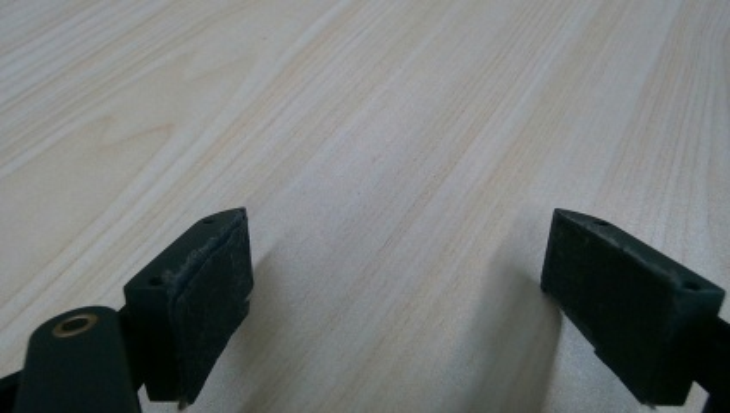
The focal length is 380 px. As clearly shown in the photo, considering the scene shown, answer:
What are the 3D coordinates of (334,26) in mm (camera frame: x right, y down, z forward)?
(-13, -76, 157)

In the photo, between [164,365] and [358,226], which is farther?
[358,226]

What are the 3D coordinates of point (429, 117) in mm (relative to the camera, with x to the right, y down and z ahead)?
(23, -32, 135)

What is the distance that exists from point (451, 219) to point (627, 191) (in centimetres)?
6.0

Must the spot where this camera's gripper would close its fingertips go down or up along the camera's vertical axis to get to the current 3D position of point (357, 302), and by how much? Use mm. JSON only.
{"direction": "down", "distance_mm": 19}

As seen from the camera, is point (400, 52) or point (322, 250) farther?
point (400, 52)

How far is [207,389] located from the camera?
9.5cm

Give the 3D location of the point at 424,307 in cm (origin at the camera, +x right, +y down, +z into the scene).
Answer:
(1.7, 2.8, 10.5)

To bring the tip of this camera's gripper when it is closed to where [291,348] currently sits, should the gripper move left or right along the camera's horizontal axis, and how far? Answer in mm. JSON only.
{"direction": "left", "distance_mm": 29}

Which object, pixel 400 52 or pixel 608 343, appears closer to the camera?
pixel 608 343

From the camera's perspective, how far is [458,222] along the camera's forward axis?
116mm

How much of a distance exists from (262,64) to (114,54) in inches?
2.37

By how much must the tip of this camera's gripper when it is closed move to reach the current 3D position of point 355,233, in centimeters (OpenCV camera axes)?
(-1.3, 0.1, 0.1)

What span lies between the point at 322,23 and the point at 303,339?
0.417 feet

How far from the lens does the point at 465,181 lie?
0.403 ft

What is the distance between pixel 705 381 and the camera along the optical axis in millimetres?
63

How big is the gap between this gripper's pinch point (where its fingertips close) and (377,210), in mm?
9

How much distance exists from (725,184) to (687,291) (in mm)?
94

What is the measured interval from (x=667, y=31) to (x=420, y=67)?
10.8 centimetres

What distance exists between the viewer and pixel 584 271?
0.079 m

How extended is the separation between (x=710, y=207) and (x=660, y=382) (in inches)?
3.36

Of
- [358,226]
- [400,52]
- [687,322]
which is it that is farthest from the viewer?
[400,52]

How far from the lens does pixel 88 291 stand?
10.5 cm

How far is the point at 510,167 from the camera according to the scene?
12.5cm

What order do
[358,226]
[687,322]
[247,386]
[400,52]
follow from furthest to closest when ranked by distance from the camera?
[400,52]
[358,226]
[247,386]
[687,322]

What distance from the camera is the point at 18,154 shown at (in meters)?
0.126

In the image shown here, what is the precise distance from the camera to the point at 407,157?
5.00 inches
